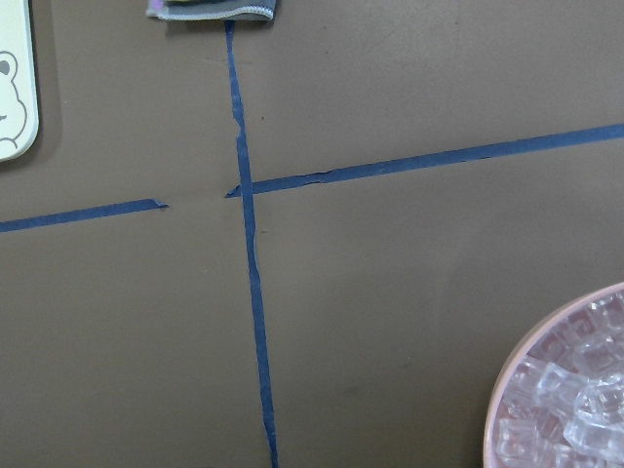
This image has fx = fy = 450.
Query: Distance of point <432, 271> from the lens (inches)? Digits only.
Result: 13.6
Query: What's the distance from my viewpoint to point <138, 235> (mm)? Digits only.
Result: 400
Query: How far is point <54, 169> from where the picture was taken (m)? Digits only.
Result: 0.422
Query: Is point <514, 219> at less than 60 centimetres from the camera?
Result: Yes.
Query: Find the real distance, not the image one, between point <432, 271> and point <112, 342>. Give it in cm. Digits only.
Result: 28.4
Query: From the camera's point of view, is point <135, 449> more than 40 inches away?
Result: No.
